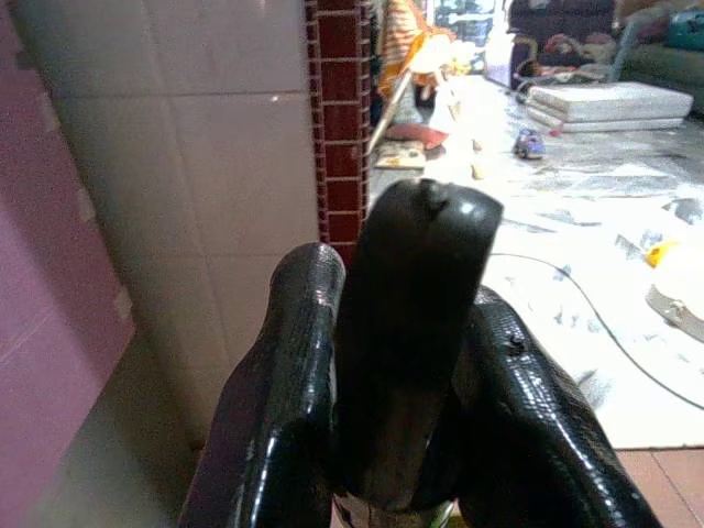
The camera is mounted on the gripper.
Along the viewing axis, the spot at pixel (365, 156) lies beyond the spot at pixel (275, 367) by 511 mm.
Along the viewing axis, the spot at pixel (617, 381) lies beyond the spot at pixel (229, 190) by 486 mm.
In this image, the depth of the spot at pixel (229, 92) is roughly 527 mm.
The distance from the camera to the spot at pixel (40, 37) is 498 mm.
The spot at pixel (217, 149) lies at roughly 566 mm from the camera.
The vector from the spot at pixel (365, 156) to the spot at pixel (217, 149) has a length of 189 mm.
